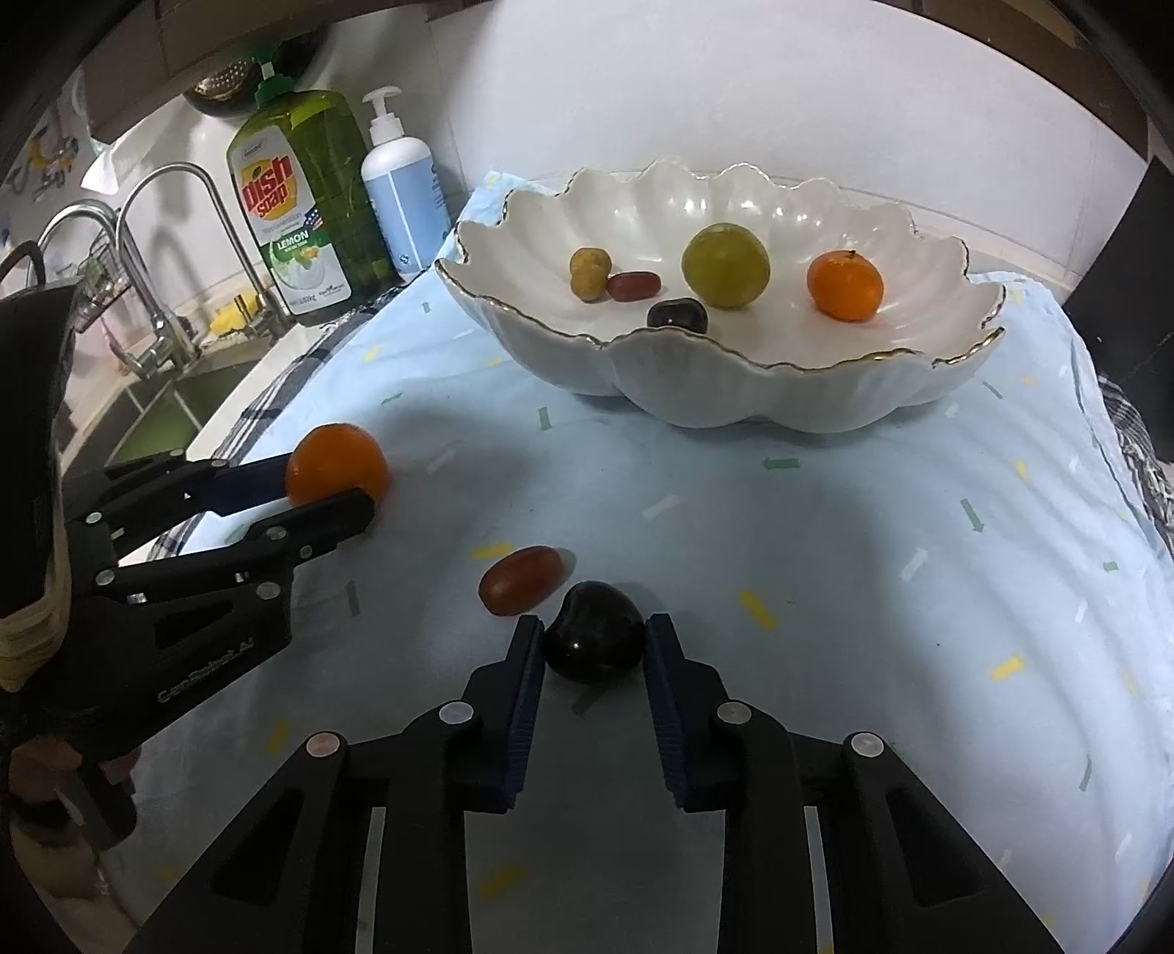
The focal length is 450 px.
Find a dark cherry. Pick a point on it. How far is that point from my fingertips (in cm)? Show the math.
Where the fingertips would meet: at (597, 629), depth ≈ 12.9 cm
Dark cherry: at (593, 641), depth ≈ 11.4 cm
Forward = object depth - fingertip depth = 11.4 - 12.9 = -1.5 cm
Right of the fingertips ≈ -0.1 cm
Down from the fingertips ≈ -0.1 cm
Total distance = sqrt(forward^2 + right^2 + down^2) = sqrt((-1.5)^2 + (-0.1)^2 + (-0.1)^2) = 1.5 cm
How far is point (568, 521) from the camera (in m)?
0.164
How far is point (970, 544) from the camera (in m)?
0.131
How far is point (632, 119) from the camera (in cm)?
25.8
